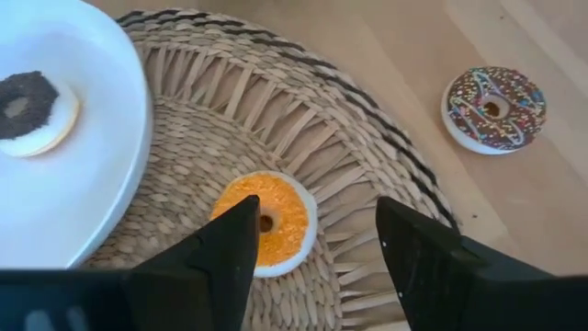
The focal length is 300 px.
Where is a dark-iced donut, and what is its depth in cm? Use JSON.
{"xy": [27, 109], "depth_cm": 16.2}
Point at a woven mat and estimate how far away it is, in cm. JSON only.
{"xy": [368, 165], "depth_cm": 16.1}
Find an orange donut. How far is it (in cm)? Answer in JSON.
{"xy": [266, 221], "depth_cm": 13.5}
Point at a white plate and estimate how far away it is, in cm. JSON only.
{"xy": [63, 175], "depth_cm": 17.0}
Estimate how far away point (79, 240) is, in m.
0.144
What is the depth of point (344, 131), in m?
0.168
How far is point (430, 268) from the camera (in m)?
0.074
